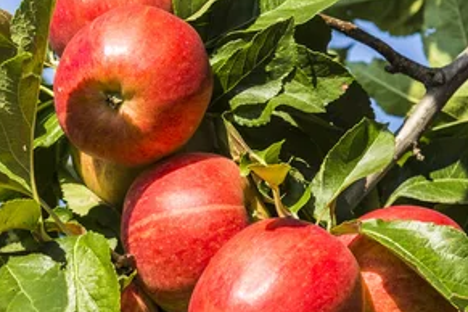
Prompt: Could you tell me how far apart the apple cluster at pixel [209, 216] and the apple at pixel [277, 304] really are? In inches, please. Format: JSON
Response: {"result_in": 2.2}

